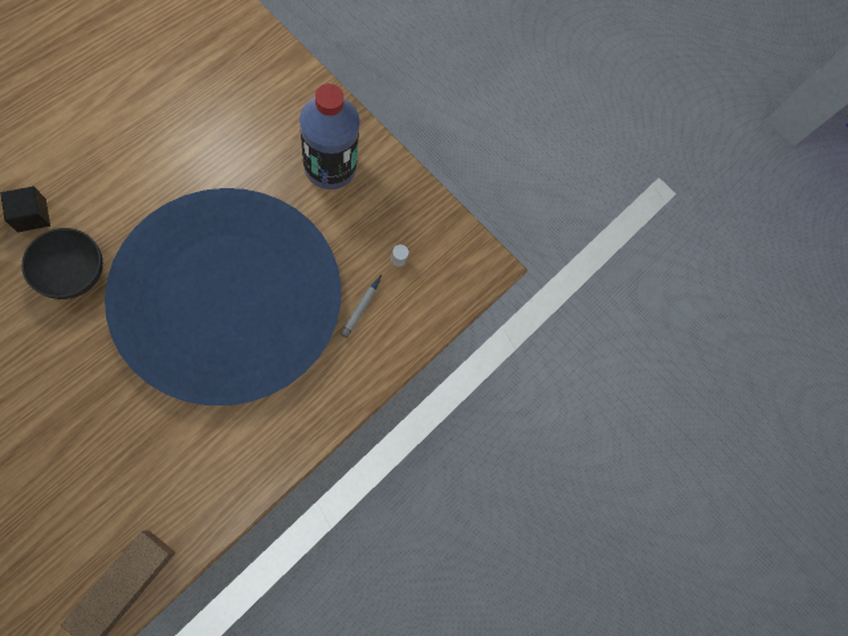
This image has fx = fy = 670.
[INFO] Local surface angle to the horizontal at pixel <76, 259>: 0°
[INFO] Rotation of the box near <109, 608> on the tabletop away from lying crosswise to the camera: 53°
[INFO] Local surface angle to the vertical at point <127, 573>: 90°
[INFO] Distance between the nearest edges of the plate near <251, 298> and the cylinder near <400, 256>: 7 cm
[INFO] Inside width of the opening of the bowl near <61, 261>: 8 cm
